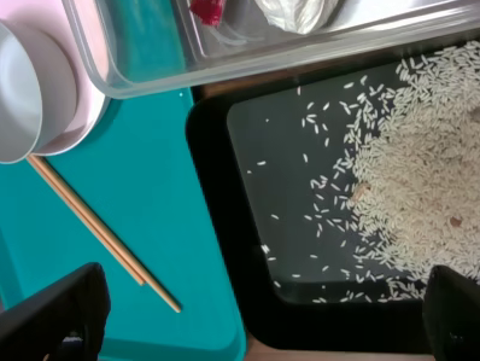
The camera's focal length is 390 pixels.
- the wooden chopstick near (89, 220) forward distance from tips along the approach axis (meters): 0.23
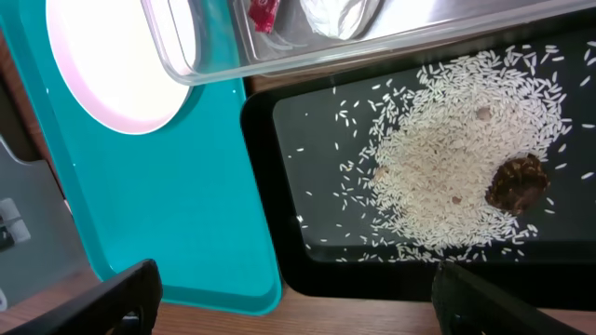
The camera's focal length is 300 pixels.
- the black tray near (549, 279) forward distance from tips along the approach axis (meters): 0.10
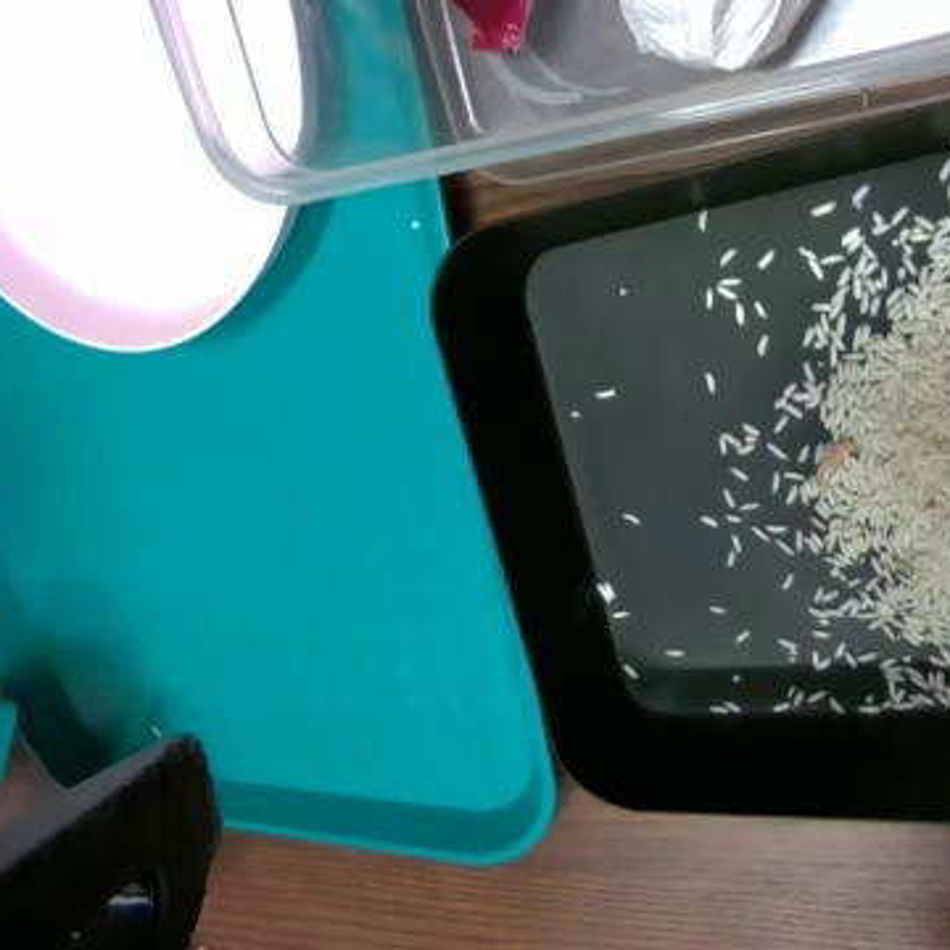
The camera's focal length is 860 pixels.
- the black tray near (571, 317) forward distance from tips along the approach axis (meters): 0.19
